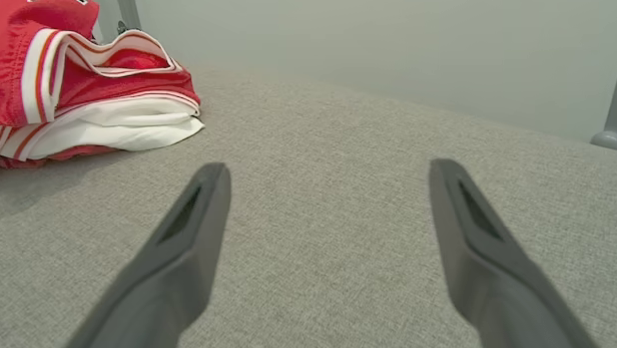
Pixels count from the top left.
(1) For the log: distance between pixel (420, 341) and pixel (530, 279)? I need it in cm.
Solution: It comes to 16.4 cm.
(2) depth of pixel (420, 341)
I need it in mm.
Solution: It's 229 mm away.
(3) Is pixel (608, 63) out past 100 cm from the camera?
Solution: Nope
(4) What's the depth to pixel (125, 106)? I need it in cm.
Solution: Somewhere near 37.9 cm.
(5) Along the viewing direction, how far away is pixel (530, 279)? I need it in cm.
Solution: 7.7 cm from the camera.
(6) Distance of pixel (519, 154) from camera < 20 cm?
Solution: Nope
